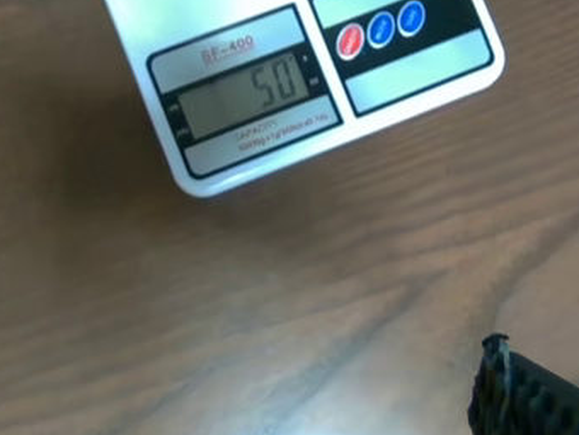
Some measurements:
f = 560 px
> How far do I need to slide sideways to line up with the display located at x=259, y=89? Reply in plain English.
The sideways correction needed to align the end effector with the display located at x=259, y=89 is 1.5 cm right.
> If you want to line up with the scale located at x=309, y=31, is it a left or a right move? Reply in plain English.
In this image, the scale located at x=309, y=31 sits on the gripper's right.
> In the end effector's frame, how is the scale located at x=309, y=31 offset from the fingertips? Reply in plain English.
In gripper coordinates, the offset from the fingertips to the scale located at x=309, y=31 is 3.6 cm right, 2.9 cm up and 16.6 cm forward.
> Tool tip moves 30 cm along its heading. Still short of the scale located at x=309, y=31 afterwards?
no
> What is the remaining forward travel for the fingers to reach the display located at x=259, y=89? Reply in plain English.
The forward distance from the fingertips along the tool axis to the display located at x=259, y=89 is 15.1 cm.
